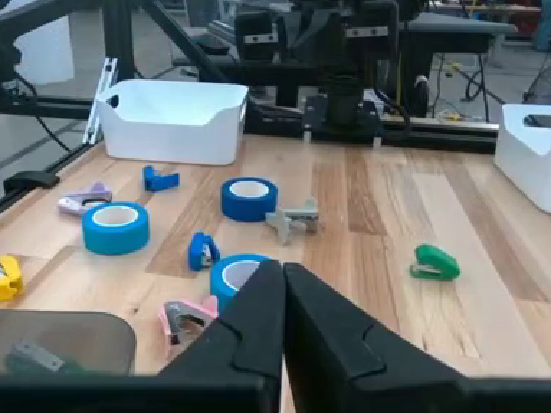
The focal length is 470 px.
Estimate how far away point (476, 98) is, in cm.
378.6
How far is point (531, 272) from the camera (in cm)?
42.0
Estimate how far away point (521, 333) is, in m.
0.349
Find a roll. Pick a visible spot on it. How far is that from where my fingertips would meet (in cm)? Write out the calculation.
Where the fingertips would meet: at (283, 279), depth ≈ 10.9 cm
Roll: at (117, 232), depth ≈ 42.1 cm
Ahead = object depth − fingertip depth = 42.1 − 10.9 = 31.2 cm
Right of the fingertips ≈ -11.9 cm
Down from the fingertips ≈ 1.1 cm
Total distance = √(ahead² + right² + down²) = √(31.2² + (-11.9)² + 1.1²) = 33.4 cm
